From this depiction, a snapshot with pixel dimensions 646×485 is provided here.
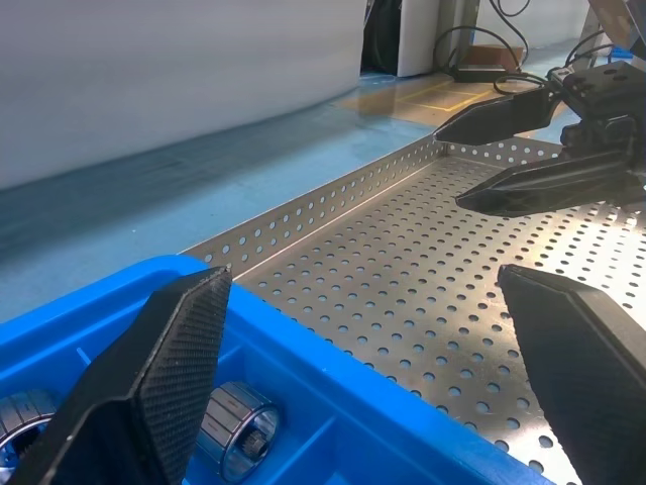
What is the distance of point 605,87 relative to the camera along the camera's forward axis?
198 mm

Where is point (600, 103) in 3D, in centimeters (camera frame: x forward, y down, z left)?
(19.4, -7.0, -13.7)

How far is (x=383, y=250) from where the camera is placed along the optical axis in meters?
0.32

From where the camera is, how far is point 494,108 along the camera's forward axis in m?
0.25

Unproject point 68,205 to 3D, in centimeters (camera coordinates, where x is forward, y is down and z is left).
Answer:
(40.2, -4.0, 26.4)

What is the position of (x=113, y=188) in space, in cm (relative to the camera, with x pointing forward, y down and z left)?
(43.5, -6.2, 23.4)

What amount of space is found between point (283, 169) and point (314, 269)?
0.21m

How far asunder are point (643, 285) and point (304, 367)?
0.26 metres

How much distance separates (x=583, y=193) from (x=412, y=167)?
27.5 cm

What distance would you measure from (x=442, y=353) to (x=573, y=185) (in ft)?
0.36

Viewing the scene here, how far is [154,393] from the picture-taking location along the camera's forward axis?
0.06 meters

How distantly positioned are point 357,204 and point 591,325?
32.7 centimetres

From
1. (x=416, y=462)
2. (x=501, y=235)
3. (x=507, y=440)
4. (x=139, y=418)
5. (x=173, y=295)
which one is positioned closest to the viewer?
(x=139, y=418)

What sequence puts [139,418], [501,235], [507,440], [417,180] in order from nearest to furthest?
1. [139,418]
2. [507,440]
3. [501,235]
4. [417,180]

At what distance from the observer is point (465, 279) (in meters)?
0.29

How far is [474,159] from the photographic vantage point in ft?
1.61

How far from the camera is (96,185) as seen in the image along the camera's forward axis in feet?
1.45

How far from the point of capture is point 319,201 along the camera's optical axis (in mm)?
348

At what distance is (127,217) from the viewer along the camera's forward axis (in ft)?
1.24

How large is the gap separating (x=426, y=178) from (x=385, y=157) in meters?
0.07

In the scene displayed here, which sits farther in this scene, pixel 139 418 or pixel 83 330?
pixel 83 330

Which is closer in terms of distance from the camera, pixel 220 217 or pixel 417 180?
pixel 220 217

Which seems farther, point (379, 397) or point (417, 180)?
point (417, 180)
